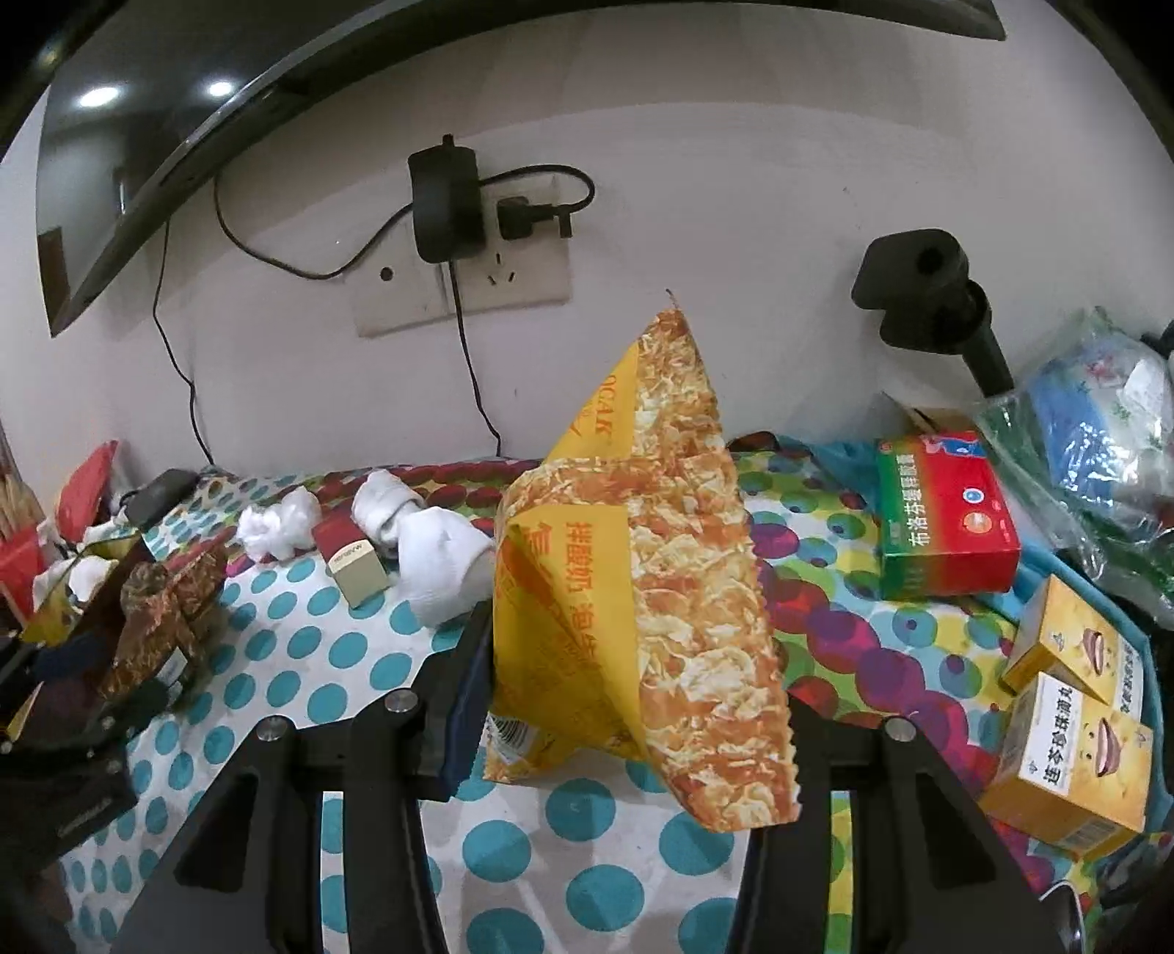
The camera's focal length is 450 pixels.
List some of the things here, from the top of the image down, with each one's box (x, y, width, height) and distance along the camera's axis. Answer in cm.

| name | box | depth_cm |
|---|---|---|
| black power adapter | [408, 134, 78, 129] | 20.0 |
| white wall socket | [456, 176, 115, 137] | 25.9 |
| white wall socket | [343, 216, 108, 121] | 27.5 |
| brown plastic snack bag | [486, 310, 313, 521] | 7.0 |
| red green medicine box | [878, 432, 142, 167] | 15.8 |
| crumpled white tissue | [351, 470, 72, 81] | 23.8 |
| crumpled white tissue | [236, 487, 86, 75] | 25.7 |
| crumpled white tissue | [398, 507, 97, 120] | 18.9 |

